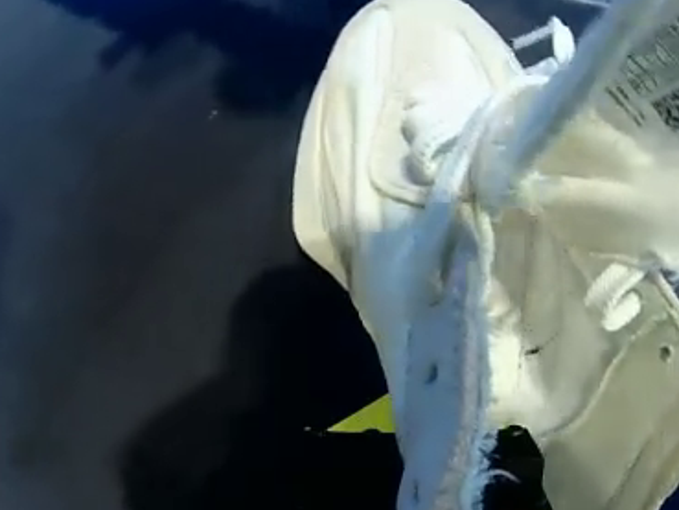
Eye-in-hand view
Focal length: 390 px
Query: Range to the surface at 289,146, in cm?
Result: 23
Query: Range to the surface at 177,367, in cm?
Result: 20
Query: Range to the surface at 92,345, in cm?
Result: 20
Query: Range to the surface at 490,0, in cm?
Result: 26
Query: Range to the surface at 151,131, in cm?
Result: 23
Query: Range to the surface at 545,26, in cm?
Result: 25
